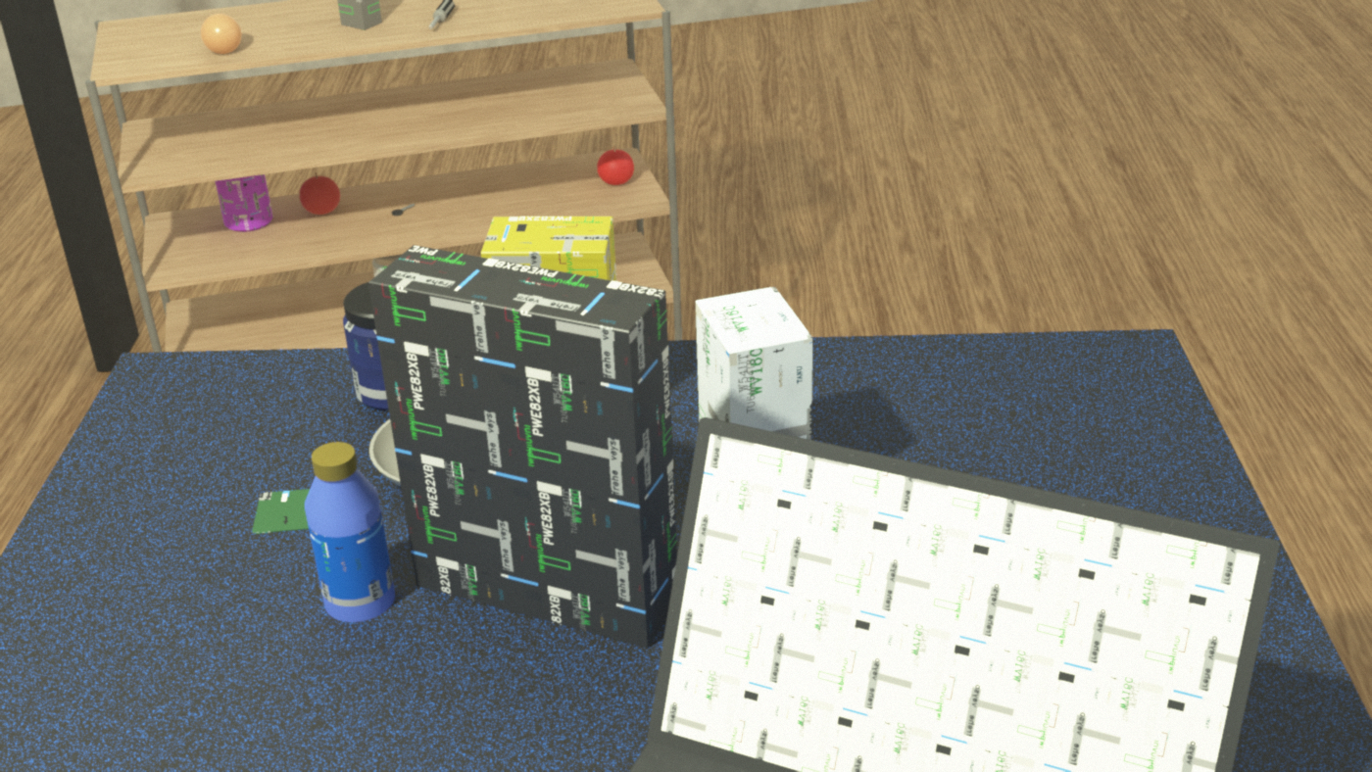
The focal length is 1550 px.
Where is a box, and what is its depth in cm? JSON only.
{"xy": [532, 438], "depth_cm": 104.7}
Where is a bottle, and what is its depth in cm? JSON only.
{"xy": [348, 537], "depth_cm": 110.1}
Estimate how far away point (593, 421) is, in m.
1.017
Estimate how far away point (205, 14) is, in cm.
241.9
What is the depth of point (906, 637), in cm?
94.9
